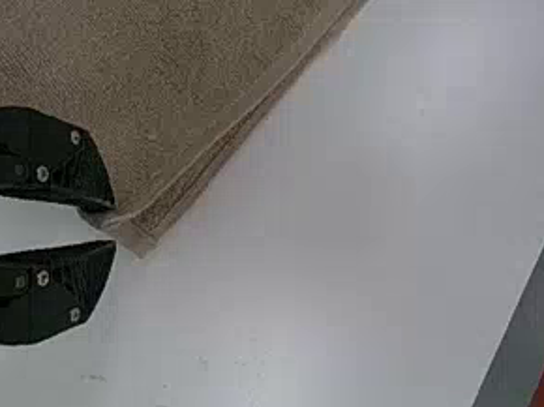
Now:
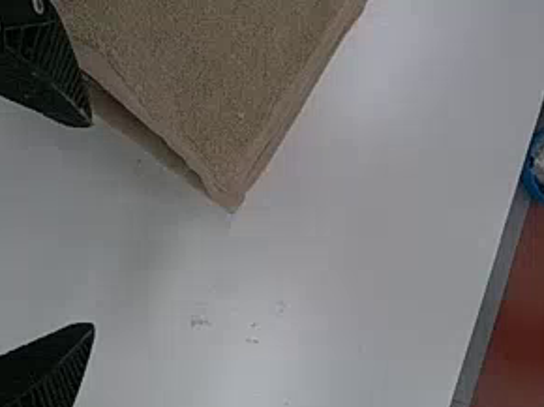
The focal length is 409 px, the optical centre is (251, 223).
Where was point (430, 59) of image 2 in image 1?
[434, 92]
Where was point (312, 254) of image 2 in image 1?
[251, 311]
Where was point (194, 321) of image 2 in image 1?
[86, 377]
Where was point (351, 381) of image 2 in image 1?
out of view
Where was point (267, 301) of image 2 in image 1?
[186, 361]
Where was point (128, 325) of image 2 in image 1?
[0, 374]
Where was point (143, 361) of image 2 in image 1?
out of view
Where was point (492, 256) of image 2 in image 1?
[500, 332]
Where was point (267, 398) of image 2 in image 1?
out of view
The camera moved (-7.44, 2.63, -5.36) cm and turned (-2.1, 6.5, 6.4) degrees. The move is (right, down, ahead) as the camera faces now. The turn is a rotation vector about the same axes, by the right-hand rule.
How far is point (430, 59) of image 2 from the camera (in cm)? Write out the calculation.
Match in image 1: (434, 92)
Lens distortion: small
Without the rotation = (434, 92) rotated by (2.1, -6.5, -6.4) degrees = (367, 64)
Parallax in x = 367 − 430 = -63 px
Pixels from centre = 367 − 251 = 116 px
Depth = (focal length × move right − pixels from centre × move ahead) / parallax = (409 × (-7.44) − 116 × (-5.36)) / (-63) = (-3042.96 − (-621.76)) / (-63) = -2421.2 / (-63) = 38.4 cm
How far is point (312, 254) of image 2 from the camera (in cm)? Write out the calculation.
Match in image 1: (251, 311)
Lens distortion: small
Without the rotation = (251, 311) rotated by (2.1, -6.5, -6.4) degrees = (214, 298)
Parallax in x = 214 − 312 = -98 px
Pixels from centre = 214 − 251 = -37 px
Depth = (focal length × move right − pixels from centre × move ahead) / parallax = (409 × (-7.44) − (-37) × (-5.36)) / (-98) = (-3042.96 − 198.32) / (-98) = -3241.28 / (-98) = 33.1 cm
